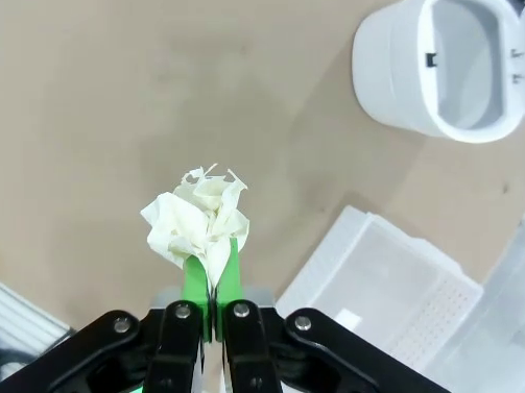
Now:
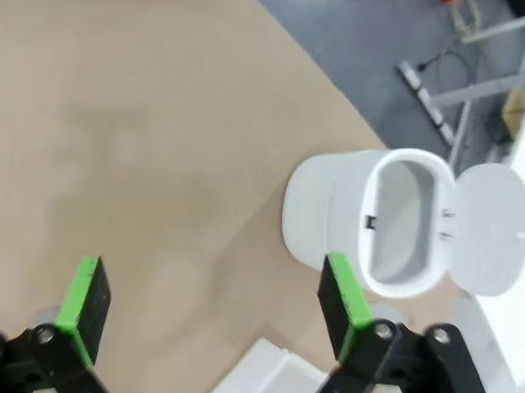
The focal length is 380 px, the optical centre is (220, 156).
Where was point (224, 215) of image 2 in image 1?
[293, 79]
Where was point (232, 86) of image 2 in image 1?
out of view
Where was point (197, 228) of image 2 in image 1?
[268, 96]
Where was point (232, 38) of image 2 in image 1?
out of view
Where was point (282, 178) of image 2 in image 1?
[346, 37]
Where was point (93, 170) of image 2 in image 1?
[157, 56]
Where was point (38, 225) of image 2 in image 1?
[113, 118]
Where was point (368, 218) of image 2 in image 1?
[428, 55]
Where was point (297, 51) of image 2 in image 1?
out of view
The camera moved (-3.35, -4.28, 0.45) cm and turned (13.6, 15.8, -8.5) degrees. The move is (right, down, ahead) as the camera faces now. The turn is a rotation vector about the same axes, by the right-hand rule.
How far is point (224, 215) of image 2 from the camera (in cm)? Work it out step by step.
In image 1: (293, 79)
Lens distortion: small
Without the rotation = (293, 79) rotated by (-13.6, -15.8, 8.5) degrees = (190, 174)
Parallax in y = 174 − 215 = -41 px
Pixels from centre = 174 − 156 = 18 px
Depth = (focal length × move down − pixels from centre × move ahead) ÷ parallax = (380 × (-4.28) − 18 × 0.45) ÷ (-41) = (-1626.4 − 8.1) ÷ (-41) = -1634.5 ÷ (-41) = 39.9 cm
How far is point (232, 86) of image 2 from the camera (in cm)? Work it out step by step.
In image 1: out of view, so can't triangulate
Depth ≈ 39.9 cm
